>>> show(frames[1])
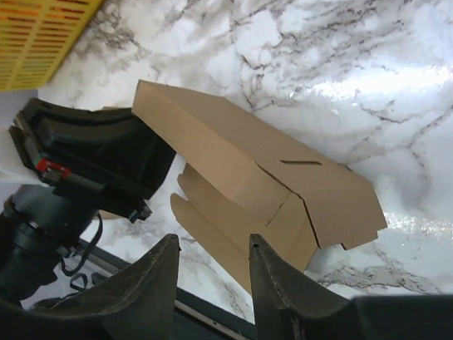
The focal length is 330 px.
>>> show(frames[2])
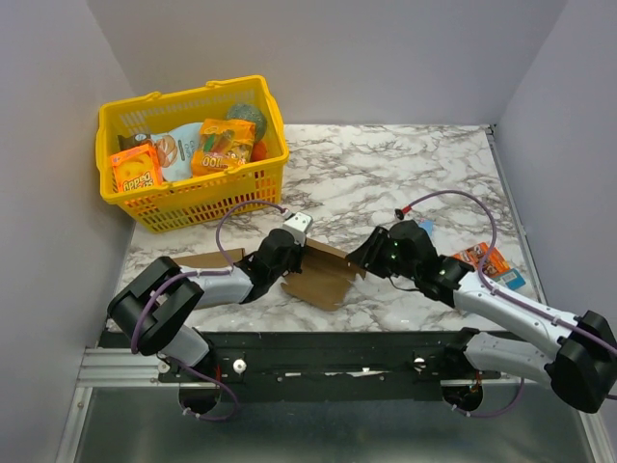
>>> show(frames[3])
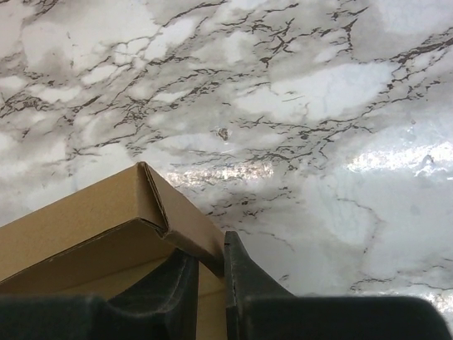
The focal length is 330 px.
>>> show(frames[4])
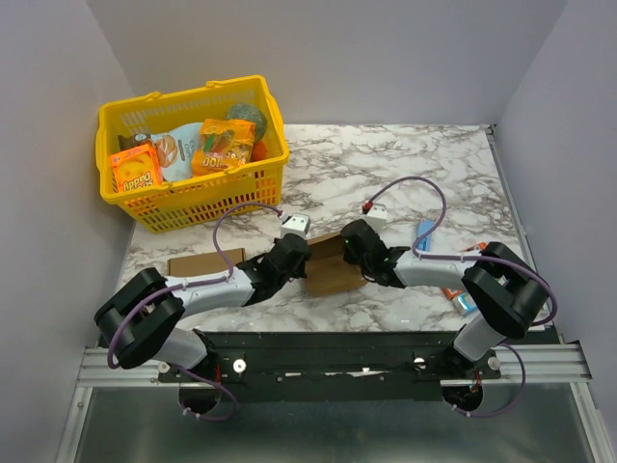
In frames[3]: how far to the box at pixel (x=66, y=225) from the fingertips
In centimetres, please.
Approx. 6.6cm
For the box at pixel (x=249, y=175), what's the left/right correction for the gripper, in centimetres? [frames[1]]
Right: 1.7cm
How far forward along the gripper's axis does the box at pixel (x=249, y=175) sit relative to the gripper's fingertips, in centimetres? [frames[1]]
Approx. 2.8cm
